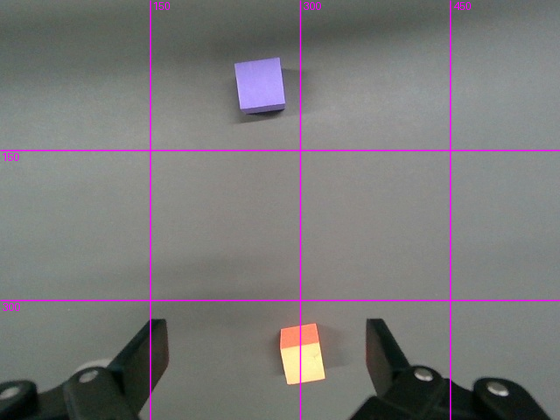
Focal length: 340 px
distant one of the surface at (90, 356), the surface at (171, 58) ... the surface at (90, 356)
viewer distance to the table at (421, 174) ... 52.9 cm
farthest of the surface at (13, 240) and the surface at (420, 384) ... the surface at (13, 240)
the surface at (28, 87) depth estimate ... 51.2 cm
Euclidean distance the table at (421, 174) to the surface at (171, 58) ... 42.2 cm
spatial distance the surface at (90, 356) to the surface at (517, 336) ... 73.8 cm
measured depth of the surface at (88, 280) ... 56.3 cm
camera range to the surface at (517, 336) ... 57.2 cm
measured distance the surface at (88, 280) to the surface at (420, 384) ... 59.3 cm
